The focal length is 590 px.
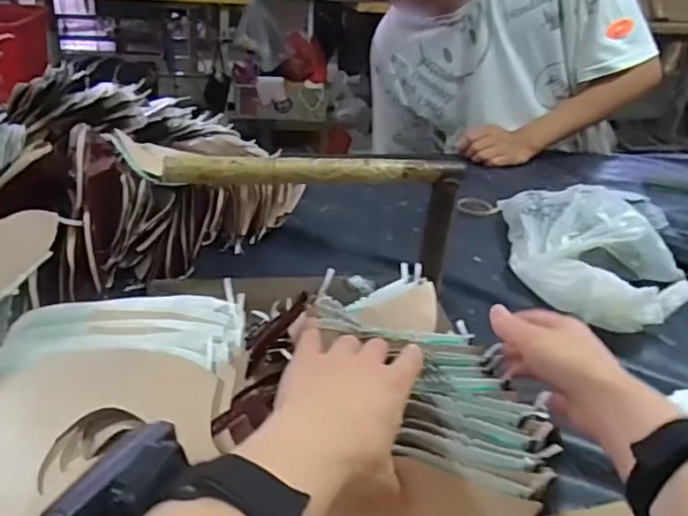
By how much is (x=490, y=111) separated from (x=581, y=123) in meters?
0.154

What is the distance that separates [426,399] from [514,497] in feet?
0.251

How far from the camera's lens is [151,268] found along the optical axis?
2.009ft

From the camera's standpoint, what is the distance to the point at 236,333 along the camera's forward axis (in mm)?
424

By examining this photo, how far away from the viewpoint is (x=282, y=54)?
242.5cm

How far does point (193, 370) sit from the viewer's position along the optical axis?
393mm

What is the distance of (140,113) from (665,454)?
2.114ft

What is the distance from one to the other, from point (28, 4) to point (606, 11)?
2.101 meters

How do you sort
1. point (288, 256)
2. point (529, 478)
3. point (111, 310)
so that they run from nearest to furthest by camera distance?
point (529, 478)
point (111, 310)
point (288, 256)

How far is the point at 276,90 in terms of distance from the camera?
249.8 cm

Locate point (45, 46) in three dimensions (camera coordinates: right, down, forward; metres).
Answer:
(-1.134, -0.803, 2.207)

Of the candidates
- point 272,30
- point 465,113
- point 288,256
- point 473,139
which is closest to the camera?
point 288,256

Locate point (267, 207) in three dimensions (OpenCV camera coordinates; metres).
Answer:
(-0.092, -0.060, 0.702)

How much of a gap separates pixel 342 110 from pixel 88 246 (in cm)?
238.7

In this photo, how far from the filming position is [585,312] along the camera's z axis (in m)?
0.588

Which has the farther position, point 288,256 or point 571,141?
point 571,141

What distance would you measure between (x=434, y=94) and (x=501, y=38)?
0.159 metres

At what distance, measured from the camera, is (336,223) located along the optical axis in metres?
0.780

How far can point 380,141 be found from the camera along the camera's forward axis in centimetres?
125.2

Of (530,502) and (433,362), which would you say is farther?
(433,362)

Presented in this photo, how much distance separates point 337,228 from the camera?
0.762m

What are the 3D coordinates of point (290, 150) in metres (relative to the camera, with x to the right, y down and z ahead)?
(-0.247, -0.488, 2.698)

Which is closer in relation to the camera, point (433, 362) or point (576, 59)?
point (433, 362)
